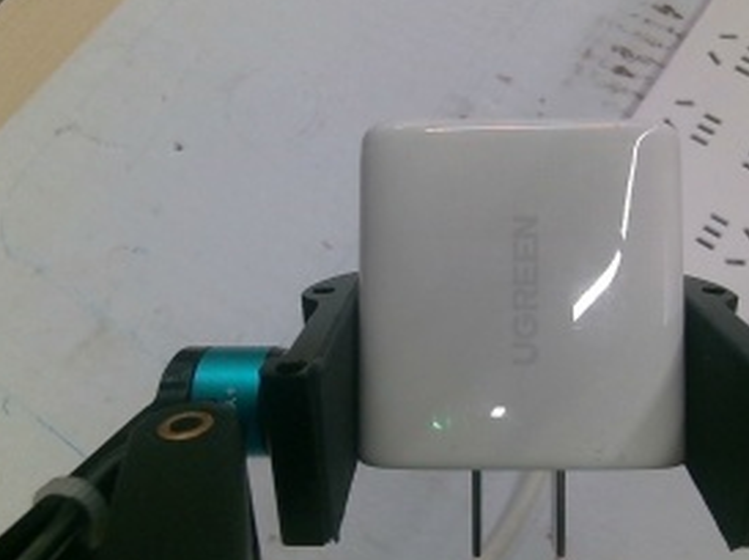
Sliding the camera sideways to get the white charger out of the shot quickest, which way should it move, right or left?
Answer:
left
Suppose a fan blew on the white charger from the side that faces away from the centre of the picture. Which way would it get pushed, right or left?
Answer:
left
